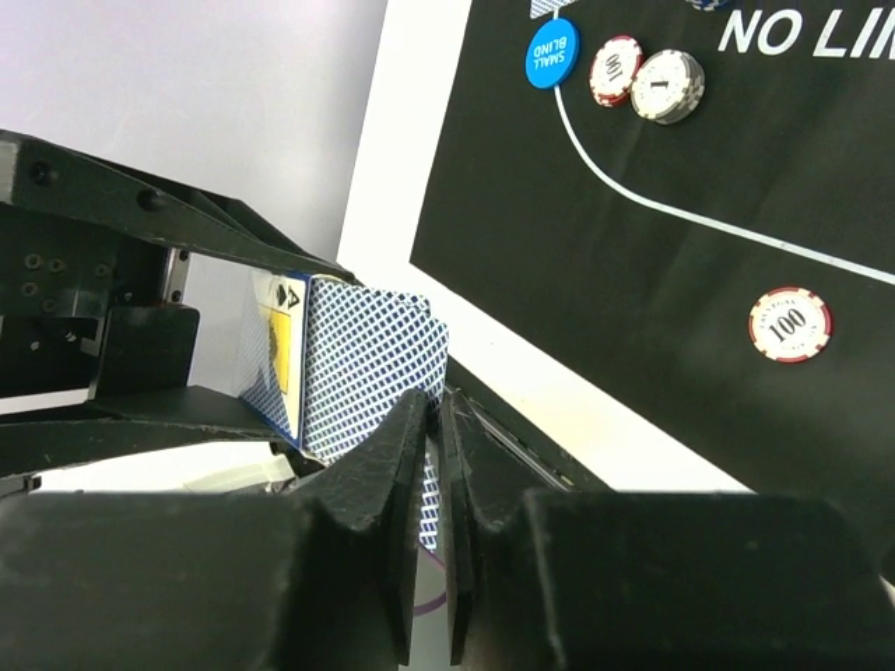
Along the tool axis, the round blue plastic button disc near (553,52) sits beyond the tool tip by 14 in.
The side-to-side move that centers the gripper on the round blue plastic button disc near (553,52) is 3 in right.
